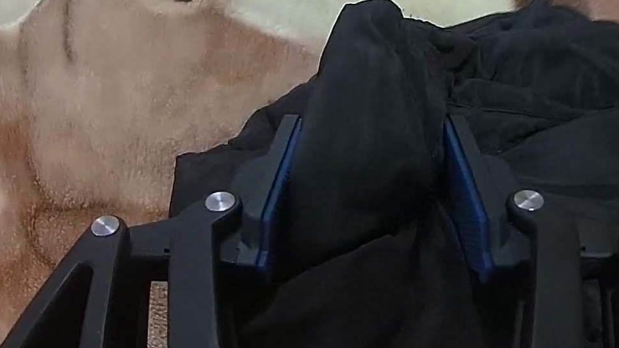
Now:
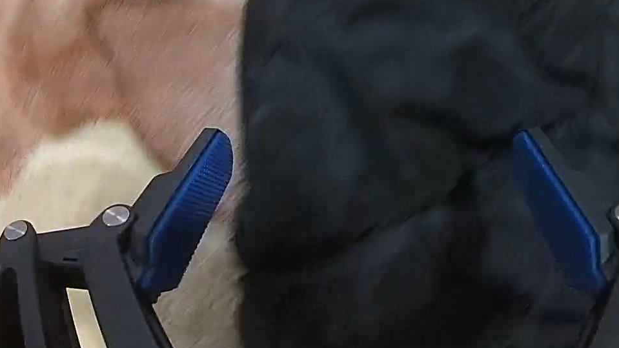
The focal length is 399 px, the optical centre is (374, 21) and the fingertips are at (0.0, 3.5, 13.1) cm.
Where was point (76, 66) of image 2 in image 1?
[26, 276]
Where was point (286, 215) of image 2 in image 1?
out of view
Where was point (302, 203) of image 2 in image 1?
out of view
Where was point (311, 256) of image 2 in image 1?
out of view
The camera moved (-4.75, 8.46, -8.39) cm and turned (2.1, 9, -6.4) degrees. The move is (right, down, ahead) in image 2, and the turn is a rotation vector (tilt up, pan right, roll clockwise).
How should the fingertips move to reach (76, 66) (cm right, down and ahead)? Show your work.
Same point in image 1: (26, 276)
Lens distortion: too large to triangulate
Depth ≈ 14.9 cm
Right of the camera ≈ -14.1 cm
Down from the camera ≈ 2.1 cm
Offset = (right, down, depth) − fingertips = (-14.1, 2.1, 14.9) − (0.0, 3.5, 13.1) = (-14.1, -1.4, 1.8) cm
Between the fingers? no
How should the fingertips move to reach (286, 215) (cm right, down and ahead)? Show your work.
Same point in image 1: out of view, so can't triangulate
Depth ≈ 15.4 cm
Right of the camera ≈ -3.8 cm
Down from the camera ≈ 8.4 cm
Offset = (right, down, depth) − fingertips = (-3.8, 8.4, 15.4) − (0.0, 3.5, 13.1) = (-3.8, 4.9, 2.3) cm
Between the fingers? no
